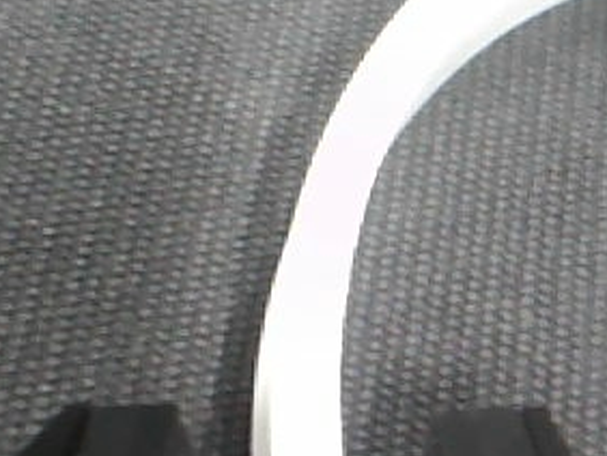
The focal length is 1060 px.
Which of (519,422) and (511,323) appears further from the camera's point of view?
(511,323)

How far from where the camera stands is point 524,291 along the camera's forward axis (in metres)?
0.141

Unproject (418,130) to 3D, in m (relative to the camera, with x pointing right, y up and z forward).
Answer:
(0.016, 0.013, 0.146)

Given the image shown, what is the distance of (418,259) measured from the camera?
140 mm

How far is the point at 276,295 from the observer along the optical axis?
0.111 m

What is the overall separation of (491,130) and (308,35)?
0.029 metres

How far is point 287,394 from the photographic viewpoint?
0.105 m

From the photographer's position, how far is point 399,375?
0.442 feet

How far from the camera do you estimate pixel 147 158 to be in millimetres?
140

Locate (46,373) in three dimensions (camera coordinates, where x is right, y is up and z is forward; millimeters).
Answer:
(-31, -18, 131)

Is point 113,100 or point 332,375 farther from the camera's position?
point 113,100

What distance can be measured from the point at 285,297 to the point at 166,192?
0.116 ft

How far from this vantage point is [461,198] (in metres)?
0.143

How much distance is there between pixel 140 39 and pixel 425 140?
0.041 m

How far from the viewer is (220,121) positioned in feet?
0.470

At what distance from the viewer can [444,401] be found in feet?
0.441

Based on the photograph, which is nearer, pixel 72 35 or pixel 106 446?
pixel 106 446

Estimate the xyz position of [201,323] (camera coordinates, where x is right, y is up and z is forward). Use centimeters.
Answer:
(-1.3, -1.2, 13.5)

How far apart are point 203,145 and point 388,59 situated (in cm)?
3.1

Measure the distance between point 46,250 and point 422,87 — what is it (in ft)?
0.169

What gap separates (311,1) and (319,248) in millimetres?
50
